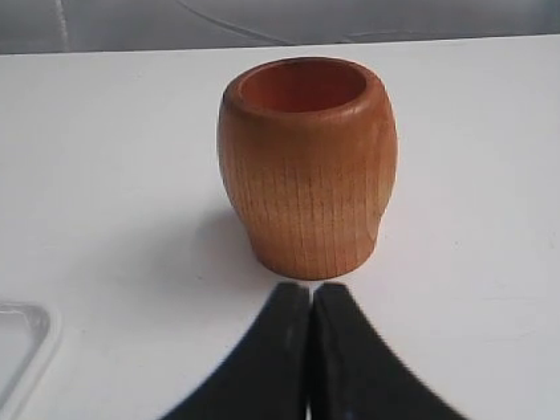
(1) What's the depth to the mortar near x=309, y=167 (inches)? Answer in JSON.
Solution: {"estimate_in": 13.4}
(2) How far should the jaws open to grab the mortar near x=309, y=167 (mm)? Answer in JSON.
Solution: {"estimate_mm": 99}
